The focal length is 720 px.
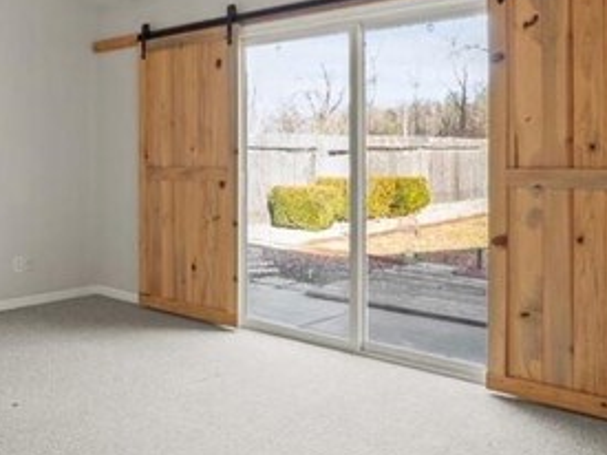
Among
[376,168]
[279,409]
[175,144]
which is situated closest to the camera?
[279,409]

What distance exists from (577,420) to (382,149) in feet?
5.74

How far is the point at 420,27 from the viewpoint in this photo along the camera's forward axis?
437 centimetres

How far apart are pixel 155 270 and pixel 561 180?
3.08 metres

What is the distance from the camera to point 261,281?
528 cm

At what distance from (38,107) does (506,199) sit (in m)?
3.63

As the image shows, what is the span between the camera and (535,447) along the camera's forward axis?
341 centimetres

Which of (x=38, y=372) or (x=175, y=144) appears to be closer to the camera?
(x=38, y=372)

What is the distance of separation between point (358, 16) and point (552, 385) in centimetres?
231

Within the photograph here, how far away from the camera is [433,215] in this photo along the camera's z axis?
14.5 ft

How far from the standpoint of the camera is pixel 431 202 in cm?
442

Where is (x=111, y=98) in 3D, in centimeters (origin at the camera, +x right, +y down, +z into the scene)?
(-163, -109, 590)

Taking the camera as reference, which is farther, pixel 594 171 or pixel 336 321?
pixel 336 321

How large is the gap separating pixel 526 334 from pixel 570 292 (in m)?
0.31

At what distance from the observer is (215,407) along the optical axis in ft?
11.9

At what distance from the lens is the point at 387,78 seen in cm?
449

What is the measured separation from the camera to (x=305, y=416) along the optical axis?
3591 millimetres

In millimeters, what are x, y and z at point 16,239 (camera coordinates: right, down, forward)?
(-2287, 106, 5503)

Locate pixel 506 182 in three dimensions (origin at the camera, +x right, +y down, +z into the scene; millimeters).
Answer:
(1010, -248, 3974)

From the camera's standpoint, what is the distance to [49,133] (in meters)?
5.68

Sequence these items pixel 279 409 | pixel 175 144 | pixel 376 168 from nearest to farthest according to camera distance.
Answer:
pixel 279 409, pixel 376 168, pixel 175 144

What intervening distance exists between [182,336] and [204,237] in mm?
777

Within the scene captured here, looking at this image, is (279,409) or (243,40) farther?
(243,40)
